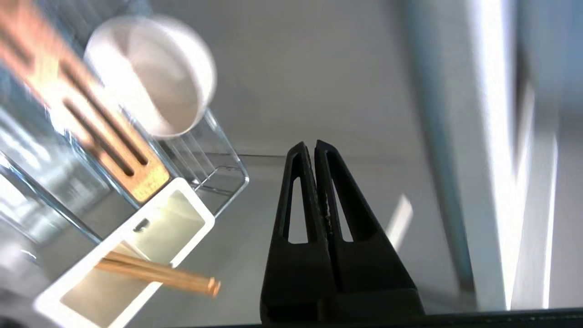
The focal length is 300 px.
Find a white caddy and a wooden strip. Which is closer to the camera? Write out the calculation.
White caddy: at (200, 218), depth ≈ 36.4 cm
Wooden strip: at (91, 114), depth ≈ 29.0 cm
Depths: 29.0 < 36.4
Closer to the camera: wooden strip
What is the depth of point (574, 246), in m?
0.478
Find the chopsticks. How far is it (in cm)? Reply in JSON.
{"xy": [159, 273], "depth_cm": 31.6}
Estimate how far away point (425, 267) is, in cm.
52.2
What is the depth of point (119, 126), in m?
0.309
